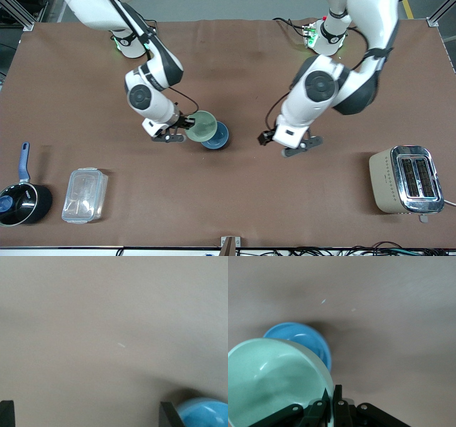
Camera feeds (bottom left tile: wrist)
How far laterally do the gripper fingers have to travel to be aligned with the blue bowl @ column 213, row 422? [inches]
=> 8.5 in to the right
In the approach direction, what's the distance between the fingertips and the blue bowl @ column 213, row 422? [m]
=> 0.274 m
